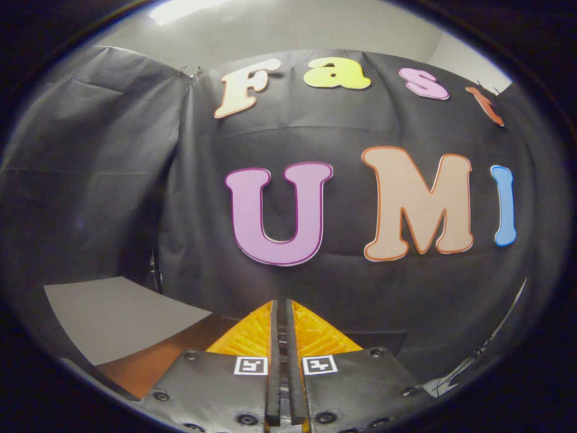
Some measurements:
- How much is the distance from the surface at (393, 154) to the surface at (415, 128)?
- That's roughly 14 cm.
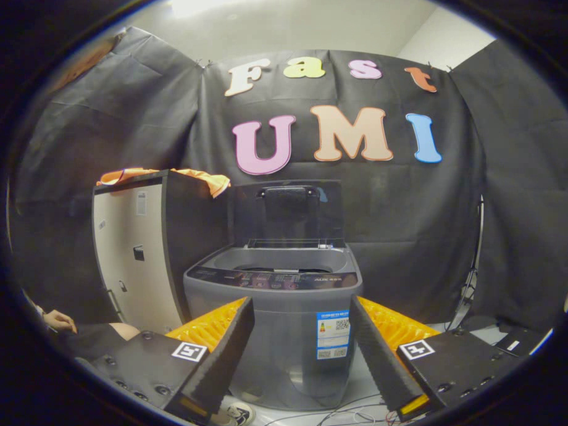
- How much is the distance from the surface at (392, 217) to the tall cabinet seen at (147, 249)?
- That's roughly 94 cm.
